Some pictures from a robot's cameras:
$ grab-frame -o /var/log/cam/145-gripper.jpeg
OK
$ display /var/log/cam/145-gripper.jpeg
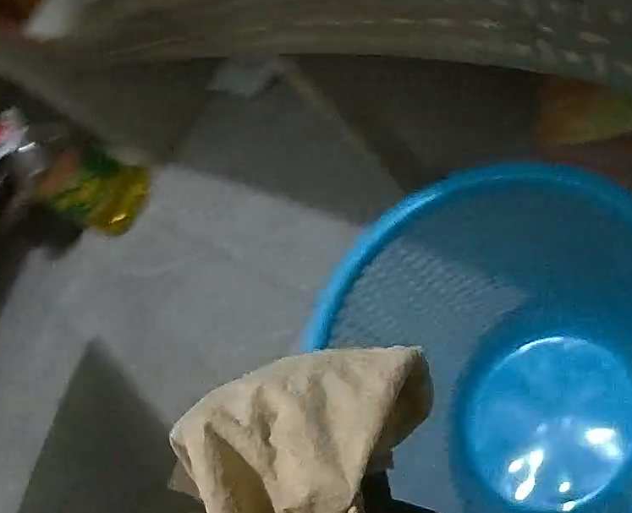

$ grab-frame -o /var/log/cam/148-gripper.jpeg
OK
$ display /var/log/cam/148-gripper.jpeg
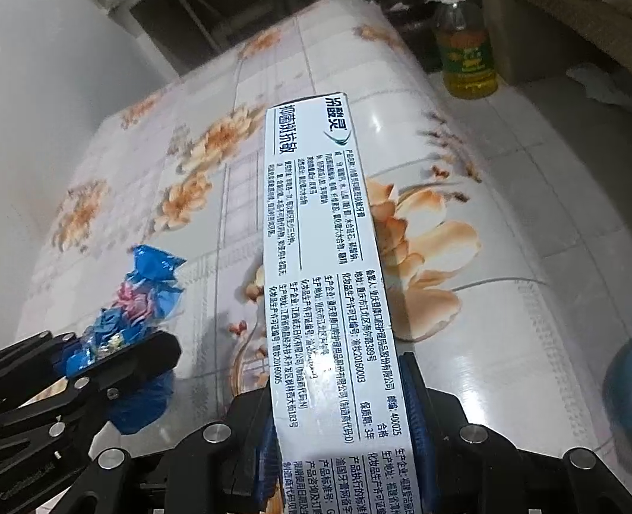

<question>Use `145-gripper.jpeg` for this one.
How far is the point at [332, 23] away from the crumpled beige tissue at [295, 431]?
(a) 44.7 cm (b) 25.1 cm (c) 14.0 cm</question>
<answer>b</answer>
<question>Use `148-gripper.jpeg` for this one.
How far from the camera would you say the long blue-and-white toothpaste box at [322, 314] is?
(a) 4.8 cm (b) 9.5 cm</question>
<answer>b</answer>
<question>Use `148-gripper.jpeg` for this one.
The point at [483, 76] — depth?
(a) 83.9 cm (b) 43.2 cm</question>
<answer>a</answer>
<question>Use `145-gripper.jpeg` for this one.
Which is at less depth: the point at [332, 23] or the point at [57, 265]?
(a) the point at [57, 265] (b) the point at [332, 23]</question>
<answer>b</answer>
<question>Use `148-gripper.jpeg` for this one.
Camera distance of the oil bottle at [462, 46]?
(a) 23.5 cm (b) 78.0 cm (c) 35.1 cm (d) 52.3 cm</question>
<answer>b</answer>
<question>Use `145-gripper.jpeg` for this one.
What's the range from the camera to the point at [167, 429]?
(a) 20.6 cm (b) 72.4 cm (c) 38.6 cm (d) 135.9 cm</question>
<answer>b</answer>
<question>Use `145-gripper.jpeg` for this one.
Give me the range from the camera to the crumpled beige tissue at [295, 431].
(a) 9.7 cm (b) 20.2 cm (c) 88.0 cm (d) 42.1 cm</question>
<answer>a</answer>
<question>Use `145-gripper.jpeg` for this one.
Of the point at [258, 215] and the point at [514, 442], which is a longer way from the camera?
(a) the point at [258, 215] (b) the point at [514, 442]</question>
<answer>a</answer>
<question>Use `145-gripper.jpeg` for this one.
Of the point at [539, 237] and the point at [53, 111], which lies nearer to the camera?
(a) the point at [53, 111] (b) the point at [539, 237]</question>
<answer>b</answer>
